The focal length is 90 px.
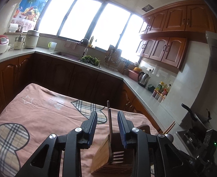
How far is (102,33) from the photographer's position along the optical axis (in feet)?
5.338

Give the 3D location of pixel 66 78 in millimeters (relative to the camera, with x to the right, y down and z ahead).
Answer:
(-596, -147, 1149)

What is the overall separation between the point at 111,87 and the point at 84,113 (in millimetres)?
945

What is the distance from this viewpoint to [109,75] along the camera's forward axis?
124.0 centimetres

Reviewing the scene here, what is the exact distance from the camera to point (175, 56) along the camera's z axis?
765mm

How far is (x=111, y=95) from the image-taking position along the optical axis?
136.8 centimetres

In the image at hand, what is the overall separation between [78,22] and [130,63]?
1.471 metres

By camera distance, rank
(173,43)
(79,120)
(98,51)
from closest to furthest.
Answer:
(79,120), (173,43), (98,51)

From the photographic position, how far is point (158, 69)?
1.371m

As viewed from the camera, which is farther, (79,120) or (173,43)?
(173,43)

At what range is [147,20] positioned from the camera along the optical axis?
1253mm

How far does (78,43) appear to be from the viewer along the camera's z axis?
1.443 meters

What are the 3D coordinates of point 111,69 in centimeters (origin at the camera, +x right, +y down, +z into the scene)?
(5.7, -35.4, 160.8)

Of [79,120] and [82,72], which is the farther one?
[82,72]

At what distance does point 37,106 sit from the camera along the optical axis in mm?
278

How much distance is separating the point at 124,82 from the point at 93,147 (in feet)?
3.411

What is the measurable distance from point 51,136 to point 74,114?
0.315m

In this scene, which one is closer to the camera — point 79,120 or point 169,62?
point 79,120

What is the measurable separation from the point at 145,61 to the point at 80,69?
1414 millimetres

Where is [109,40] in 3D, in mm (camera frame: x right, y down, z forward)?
(28, -1041, 1709)

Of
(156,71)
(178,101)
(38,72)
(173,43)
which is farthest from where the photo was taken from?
(156,71)

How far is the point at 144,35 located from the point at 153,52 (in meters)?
0.473

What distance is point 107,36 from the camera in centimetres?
167.2
